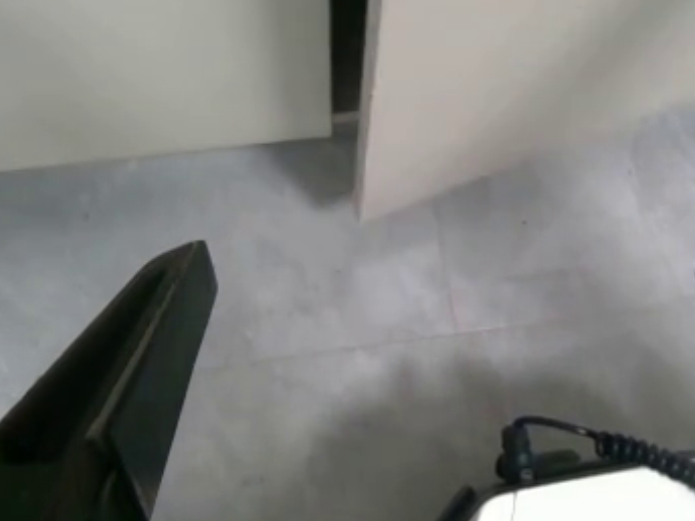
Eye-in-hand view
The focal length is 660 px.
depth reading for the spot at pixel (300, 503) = 73.8 centimeters
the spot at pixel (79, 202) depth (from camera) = 81.7 centimeters
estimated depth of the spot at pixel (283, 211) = 82.0 centimeters
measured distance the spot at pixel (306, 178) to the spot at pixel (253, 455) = 33.8 centimeters
